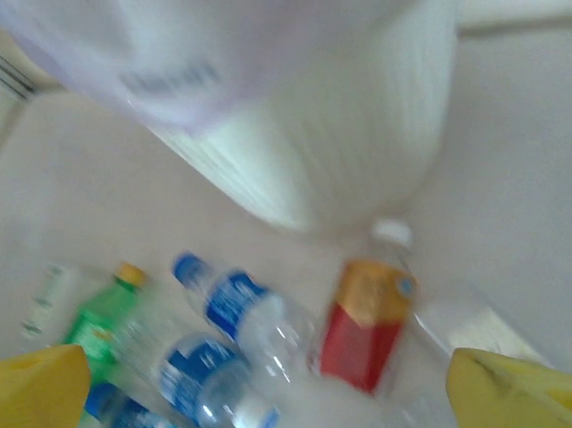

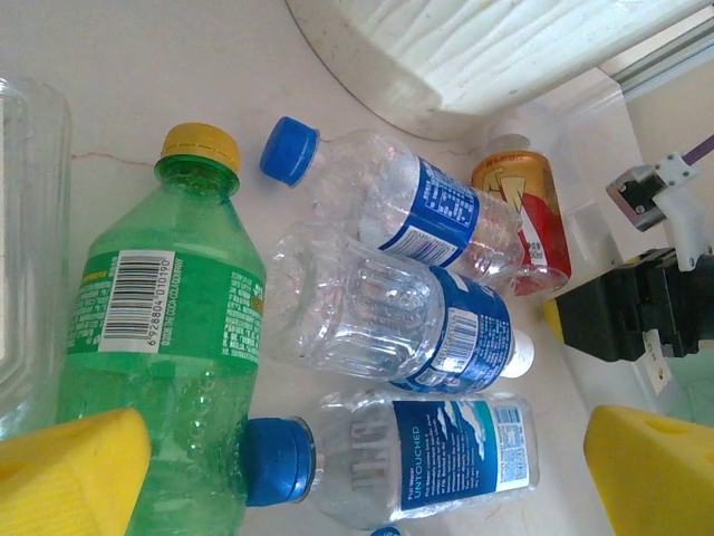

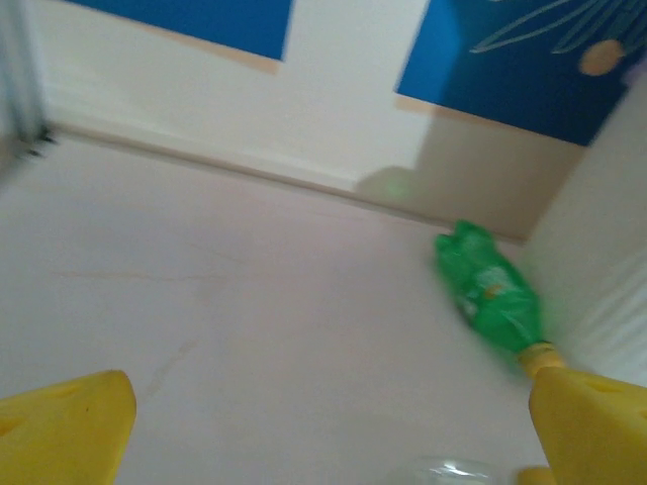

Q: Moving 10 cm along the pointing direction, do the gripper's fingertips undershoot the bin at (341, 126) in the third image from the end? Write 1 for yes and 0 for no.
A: 1
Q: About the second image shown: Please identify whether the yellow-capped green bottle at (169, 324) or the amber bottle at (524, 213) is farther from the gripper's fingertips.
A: The amber bottle.
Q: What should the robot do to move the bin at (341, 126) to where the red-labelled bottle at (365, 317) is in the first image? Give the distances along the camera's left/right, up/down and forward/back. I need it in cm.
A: 3 cm to the right, 12 cm down and 6 cm forward.
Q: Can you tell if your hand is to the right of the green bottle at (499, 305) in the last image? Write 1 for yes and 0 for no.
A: 0
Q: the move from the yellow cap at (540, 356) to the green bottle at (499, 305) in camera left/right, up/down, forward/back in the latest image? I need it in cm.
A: 2 cm to the left, 4 cm up and 2 cm forward.
